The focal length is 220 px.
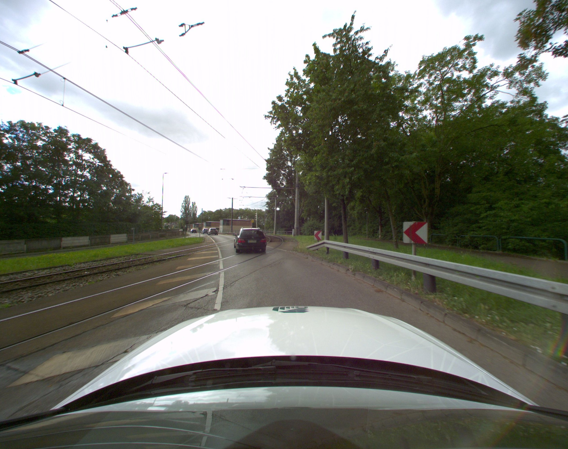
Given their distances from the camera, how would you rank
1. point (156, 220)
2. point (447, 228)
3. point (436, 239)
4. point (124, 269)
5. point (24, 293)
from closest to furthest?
point (24, 293) → point (124, 269) → point (447, 228) → point (436, 239) → point (156, 220)

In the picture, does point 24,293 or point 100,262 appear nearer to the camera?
point 24,293

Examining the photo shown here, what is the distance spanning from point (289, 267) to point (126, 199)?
27.6m

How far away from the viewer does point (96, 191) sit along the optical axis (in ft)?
66.5

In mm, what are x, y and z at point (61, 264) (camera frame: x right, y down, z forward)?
(-9293, 1646, 9241)

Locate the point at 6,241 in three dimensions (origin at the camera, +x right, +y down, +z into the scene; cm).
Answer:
(-1799, 106, 1437)

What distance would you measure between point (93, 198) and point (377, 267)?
27.3m

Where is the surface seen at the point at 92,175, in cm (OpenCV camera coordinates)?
(-1832, -466, 2108)

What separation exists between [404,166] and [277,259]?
24.7 feet

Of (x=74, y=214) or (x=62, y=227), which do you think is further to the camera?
(x=74, y=214)

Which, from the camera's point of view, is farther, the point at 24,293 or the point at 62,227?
the point at 62,227

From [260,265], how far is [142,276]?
383 centimetres

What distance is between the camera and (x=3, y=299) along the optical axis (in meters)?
4.86

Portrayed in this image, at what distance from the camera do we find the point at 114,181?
2249 centimetres

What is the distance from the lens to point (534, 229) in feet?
34.0

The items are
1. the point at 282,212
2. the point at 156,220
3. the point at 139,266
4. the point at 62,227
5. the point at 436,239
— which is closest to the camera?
the point at 139,266

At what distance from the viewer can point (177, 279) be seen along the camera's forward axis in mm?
6388

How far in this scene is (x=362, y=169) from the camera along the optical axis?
10413mm

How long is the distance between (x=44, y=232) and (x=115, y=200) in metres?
6.72

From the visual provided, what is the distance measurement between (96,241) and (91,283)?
1827 centimetres

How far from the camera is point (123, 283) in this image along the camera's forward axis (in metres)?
6.08

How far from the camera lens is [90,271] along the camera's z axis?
8133mm

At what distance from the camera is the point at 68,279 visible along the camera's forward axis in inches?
268
